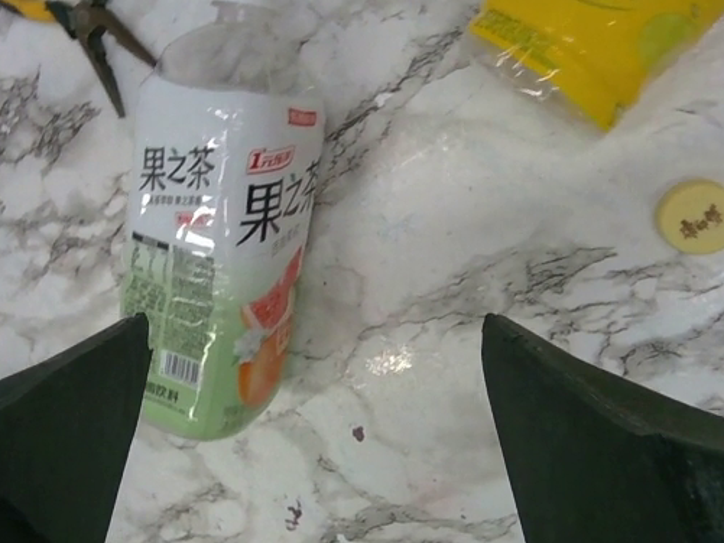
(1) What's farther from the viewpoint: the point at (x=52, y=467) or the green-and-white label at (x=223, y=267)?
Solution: The green-and-white label at (x=223, y=267) is more distant.
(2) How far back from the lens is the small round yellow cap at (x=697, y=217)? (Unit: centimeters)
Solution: Its depth is about 23.6 centimeters.
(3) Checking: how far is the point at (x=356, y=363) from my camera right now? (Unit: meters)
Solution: Close to 0.323 meters.
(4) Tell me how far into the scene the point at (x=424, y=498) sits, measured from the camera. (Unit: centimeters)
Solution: Maybe 32.7 centimeters.
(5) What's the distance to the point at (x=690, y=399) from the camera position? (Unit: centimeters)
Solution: That's 26.3 centimeters.
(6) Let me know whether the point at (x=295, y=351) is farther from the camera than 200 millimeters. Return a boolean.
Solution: true
